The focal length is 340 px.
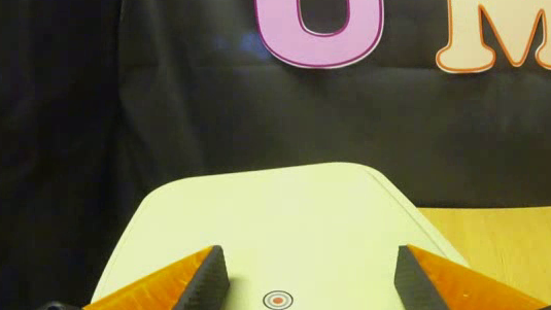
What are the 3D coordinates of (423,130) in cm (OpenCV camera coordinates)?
(27.7, -4.8, 57.1)

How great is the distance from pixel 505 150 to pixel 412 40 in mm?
305

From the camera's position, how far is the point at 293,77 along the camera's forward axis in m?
0.623

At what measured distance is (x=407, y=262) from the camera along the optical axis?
13.5cm

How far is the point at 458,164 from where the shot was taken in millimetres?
572

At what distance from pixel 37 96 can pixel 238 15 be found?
44.0 cm

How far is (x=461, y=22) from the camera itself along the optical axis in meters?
0.465

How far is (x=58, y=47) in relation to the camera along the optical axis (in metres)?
0.504

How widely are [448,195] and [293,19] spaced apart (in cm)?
51.0

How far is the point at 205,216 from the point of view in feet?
0.762

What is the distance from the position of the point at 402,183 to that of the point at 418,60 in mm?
283

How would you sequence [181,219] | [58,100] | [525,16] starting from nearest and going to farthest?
[181,219] → [525,16] → [58,100]

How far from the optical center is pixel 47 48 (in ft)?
1.568

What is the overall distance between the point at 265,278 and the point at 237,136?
0.577m

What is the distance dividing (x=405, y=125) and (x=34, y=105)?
2.282 feet

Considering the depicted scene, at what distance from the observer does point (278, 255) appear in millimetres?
186

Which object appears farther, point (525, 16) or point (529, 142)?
point (529, 142)

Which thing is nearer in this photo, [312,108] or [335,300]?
[335,300]

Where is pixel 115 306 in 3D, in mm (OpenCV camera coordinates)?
(-58, 63, 96)

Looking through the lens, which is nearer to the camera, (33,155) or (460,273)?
(460,273)

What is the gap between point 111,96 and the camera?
70.1cm

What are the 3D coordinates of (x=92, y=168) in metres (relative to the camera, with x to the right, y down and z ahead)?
(-0.414, 0.047, 0.663)

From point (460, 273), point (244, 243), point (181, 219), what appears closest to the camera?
point (460, 273)
